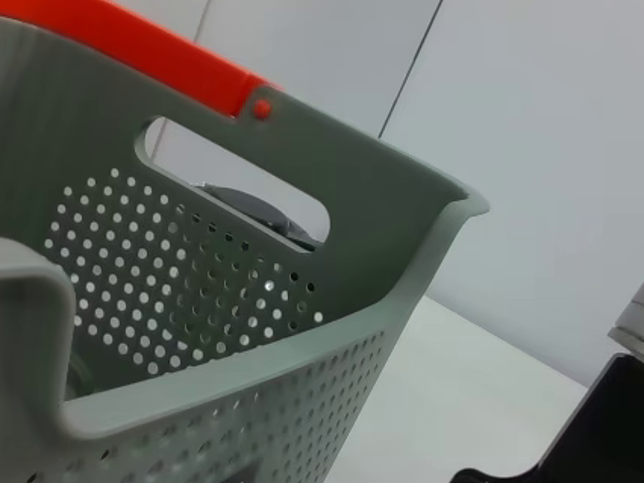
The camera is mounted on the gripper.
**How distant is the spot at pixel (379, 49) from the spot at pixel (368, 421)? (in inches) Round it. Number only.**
16

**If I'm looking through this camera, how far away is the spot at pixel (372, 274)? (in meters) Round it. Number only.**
0.41

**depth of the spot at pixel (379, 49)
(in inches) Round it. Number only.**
35

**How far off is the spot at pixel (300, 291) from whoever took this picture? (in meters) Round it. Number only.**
0.43

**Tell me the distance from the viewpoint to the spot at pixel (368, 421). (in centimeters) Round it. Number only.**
61

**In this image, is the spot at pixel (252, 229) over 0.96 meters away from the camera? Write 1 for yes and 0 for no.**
0

